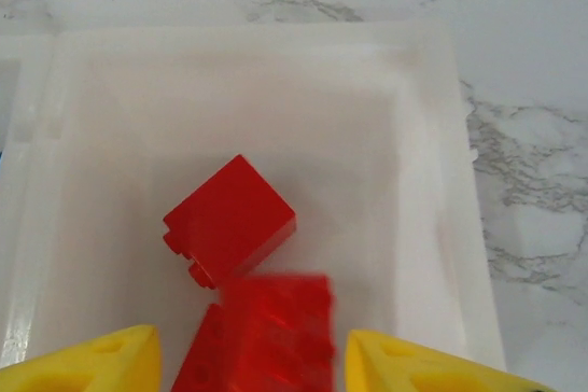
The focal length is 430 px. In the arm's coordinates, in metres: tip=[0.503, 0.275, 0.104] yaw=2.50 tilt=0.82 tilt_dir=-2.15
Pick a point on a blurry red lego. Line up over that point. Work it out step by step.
Blurry red lego: pixel (278, 334)
Where the gripper would land: (262, 353)
Offset right in the picture: about 0.006 m
Offset up in the picture: about 0.006 m
Picture right, in the arm's axes = (cos(yaw), sin(yaw)) = (cos(2.50), sin(2.50)) = (-0.801, 0.598)
Picture up, in the arm's axes = (-sin(yaw), cos(yaw)) = (-0.598, -0.801)
Move = offset right * picture right + offset up * picture up = 0.006 * (-0.801, 0.598) + 0.006 * (-0.598, -0.801) = (-0.008, -0.001) m
New position = tip + move = (0.503, 0.275) + (-0.008, -0.001) = (0.495, 0.274) m
Distance to move = sqrt((-0.008)^2 + (-0.001)^2) = 0.008 m
Lined up before moving (within 0.02 m)? 0.008 < 0.02, so yes
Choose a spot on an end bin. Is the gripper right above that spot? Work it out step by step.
End bin: pixel (461, 172)
Where the gripper would land: (262, 353)
Offset right in the picture: about 0.055 m
Offset up in the picture: about 0.045 m
Picture right, in the arm's axes = (cos(yaw), sin(yaw)) = (cos(2.50), sin(2.50)) = (-0.801, 0.598)
Picture up, in the arm's axes = (-sin(yaw), cos(yaw)) = (-0.598, -0.801)
Move = offset right * picture right + offset up * picture up = 0.055 * (-0.801, 0.598) + 0.045 * (-0.598, -0.801) = (-0.071, -0.003) m
New position = tip + move = (0.503, 0.275) + (-0.071, -0.003) = (0.432, 0.272) m
Distance to move = sqrt((-0.071)^2 + (-0.003)^2) = 0.071 m
Lined up (within 0.02 m)? 0.071 >= 0.02, so no
